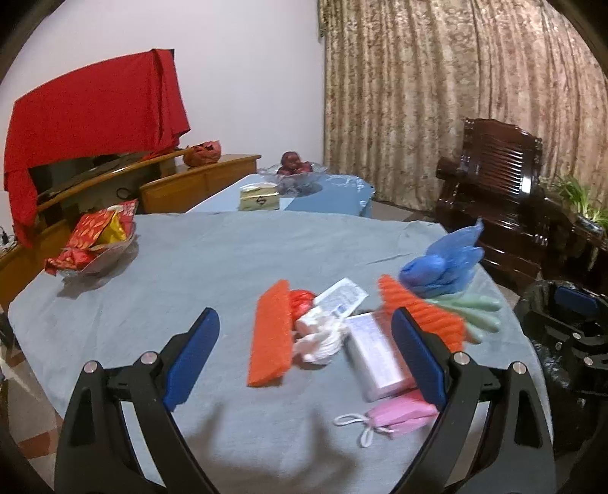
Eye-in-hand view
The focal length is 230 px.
Q: Give an estimate of the distance between the spot at (265, 322) and the spot at (478, 323).
A) 0.051 metres
B) 0.085 metres
C) 0.140 metres
D) 0.231 metres
A: D
Q: nearer the camera? the spot at (420, 338) or the spot at (253, 341)
A) the spot at (253, 341)
B) the spot at (420, 338)
A: B
Q: How far back from the lens is the spot at (115, 344)?
A) 0.115 metres
B) 0.520 metres
C) 0.245 metres
A: C
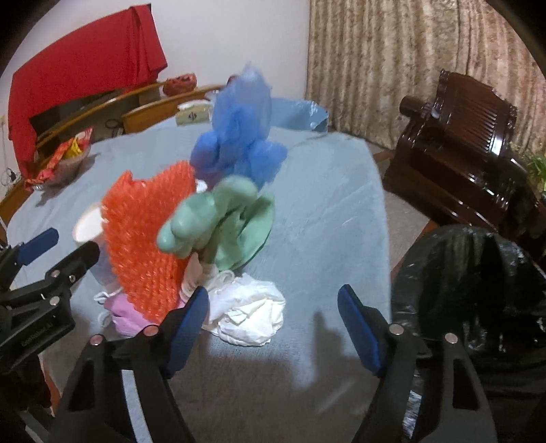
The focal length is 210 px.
Q: Give an estimate of the distance between the spot at (393, 241) and the spot at (414, 102).
A) 0.235 metres
B) 1.431 metres
C) 0.783 metres
D) 0.429 metres
A: C
Q: nearer the camera? the spot at (373, 163) or the spot at (414, 102)
A) the spot at (373, 163)
B) the spot at (414, 102)
A: A
Q: How far back from the lens is the spot at (161, 206)?
A) 0.068 metres
B) 0.134 metres
A: B
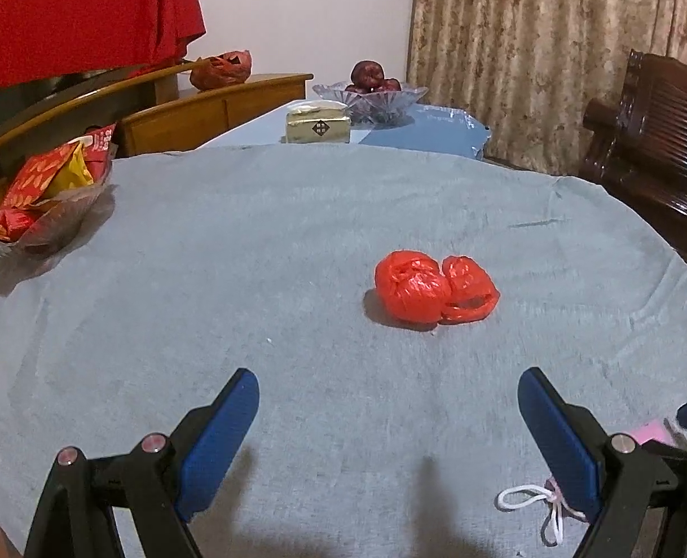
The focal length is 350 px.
Q: Give an estimate of the distance between the spot at (197, 82) and the spot at (273, 452).
A) 3.015 metres
B) 0.332 metres
C) 1.445 metres
D) 0.692 metres
A: C
Q: nearer the camera? the spot at (238, 67) or the spot at (332, 356)
A) the spot at (332, 356)
B) the spot at (238, 67)
A: A
Q: How far back from the lens is the spot at (306, 323)?
A) 0.128 metres
B) 0.252 metres
A: B
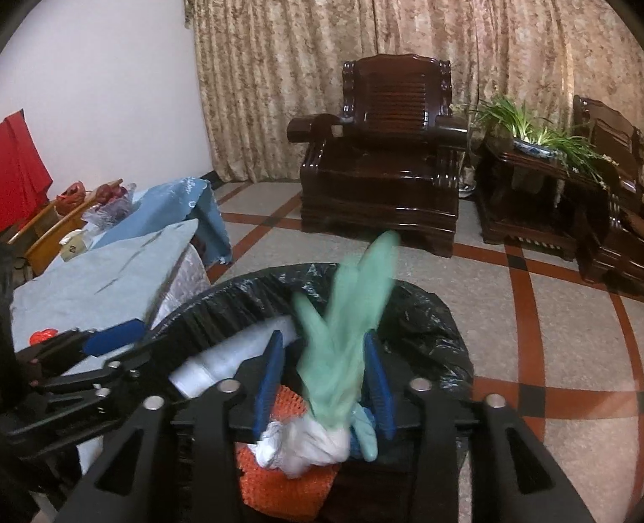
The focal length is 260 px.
Q: Give an estimate of the distance between the spot at (217, 366) and the spot at (428, 317).
A) 0.618 metres
B) 0.392 metres
C) 0.974 metres
D) 0.248 metres
A: D
Q: nearer the camera? the spot at (217, 366) or the spot at (239, 147)
A) the spot at (239, 147)
B) the spot at (217, 366)
A: B
Q: How far back from the lens is the spot at (273, 178)?
A) 1.095 metres
B) 2.318 metres
A: B
